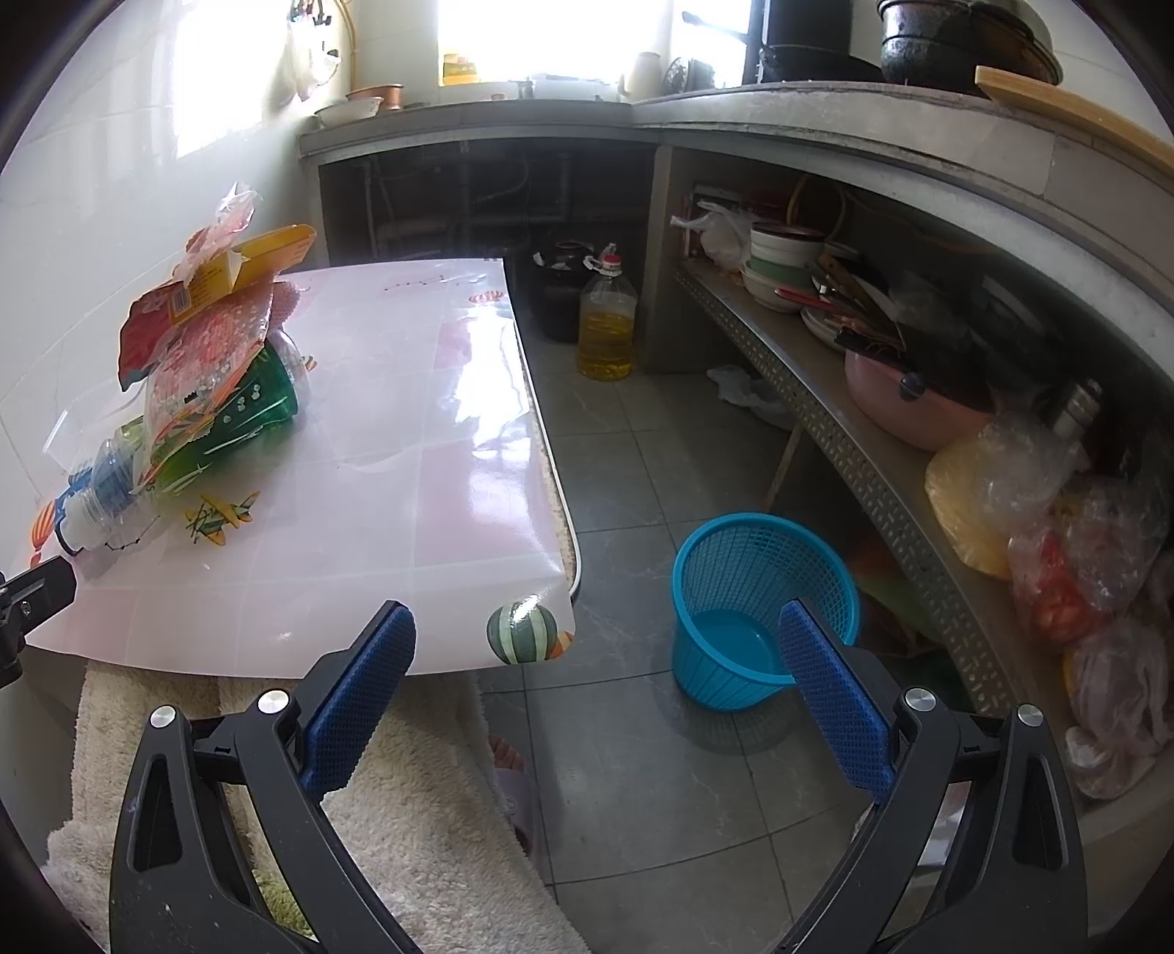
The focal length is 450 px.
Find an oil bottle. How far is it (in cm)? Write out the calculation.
Pixel: (609, 296)
Edges: (579, 310), (634, 314)
Span in pixels = √((634 - 579)² + (314 - 310)²) = 55 px
Physical span ≈ 14.8 cm
Distance from the camera = focal length · physical span / span in pixels = 450 · 14.8 / 55 = 121.1 cm
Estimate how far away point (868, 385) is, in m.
0.509
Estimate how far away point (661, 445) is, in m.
1.052
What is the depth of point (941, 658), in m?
0.520
